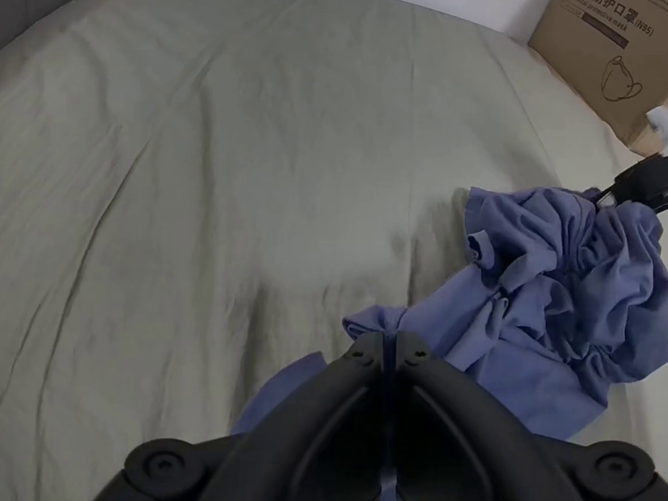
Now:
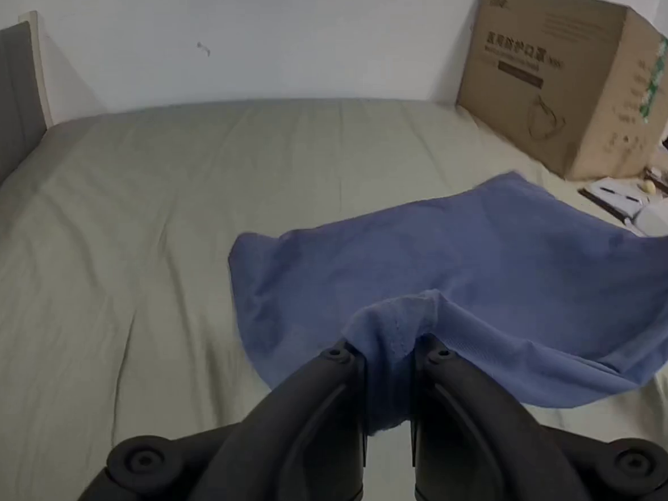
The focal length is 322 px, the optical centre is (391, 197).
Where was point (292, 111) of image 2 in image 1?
[362, 0]
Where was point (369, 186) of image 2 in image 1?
[443, 81]
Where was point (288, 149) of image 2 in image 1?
[357, 28]
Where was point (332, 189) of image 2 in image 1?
[403, 72]
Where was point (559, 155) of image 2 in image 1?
[627, 122]
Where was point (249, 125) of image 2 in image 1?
[315, 1]
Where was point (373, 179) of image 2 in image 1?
[447, 76]
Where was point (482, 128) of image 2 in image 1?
[553, 73]
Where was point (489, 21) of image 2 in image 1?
out of view
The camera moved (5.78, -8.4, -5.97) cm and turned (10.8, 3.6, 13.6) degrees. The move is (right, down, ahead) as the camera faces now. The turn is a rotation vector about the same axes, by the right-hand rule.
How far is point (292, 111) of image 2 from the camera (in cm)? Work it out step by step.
Match in image 1: (362, 0)
Lens distortion: too large to triangulate
Depth by eye ≈ 87.6 cm
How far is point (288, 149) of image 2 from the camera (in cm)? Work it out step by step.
Match in image 1: (357, 28)
Lens distortion: too large to triangulate
Depth by eye ≈ 67.4 cm
